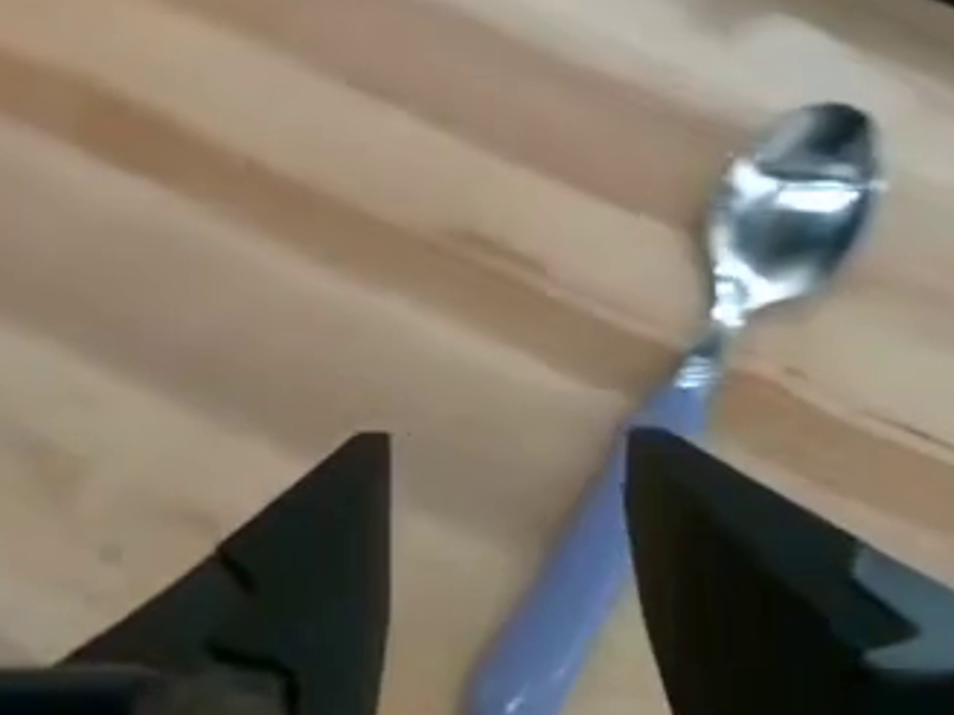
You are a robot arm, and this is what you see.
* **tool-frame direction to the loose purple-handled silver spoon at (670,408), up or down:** down
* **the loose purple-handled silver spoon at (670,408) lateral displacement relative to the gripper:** 1.8 in to the right
